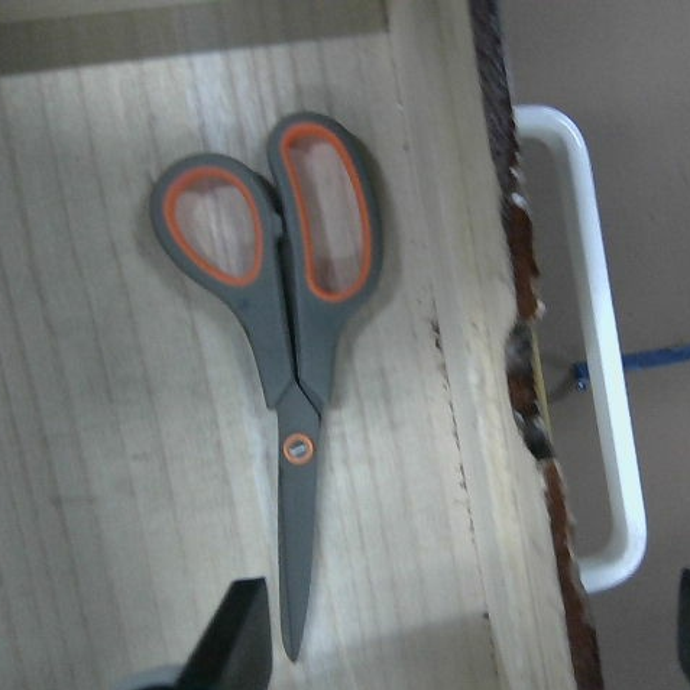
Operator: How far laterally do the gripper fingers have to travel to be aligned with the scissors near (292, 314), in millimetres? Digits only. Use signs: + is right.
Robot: -58
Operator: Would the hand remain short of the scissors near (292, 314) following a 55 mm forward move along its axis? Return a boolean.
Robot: true
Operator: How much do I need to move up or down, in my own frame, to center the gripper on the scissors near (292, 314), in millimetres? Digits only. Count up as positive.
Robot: 60
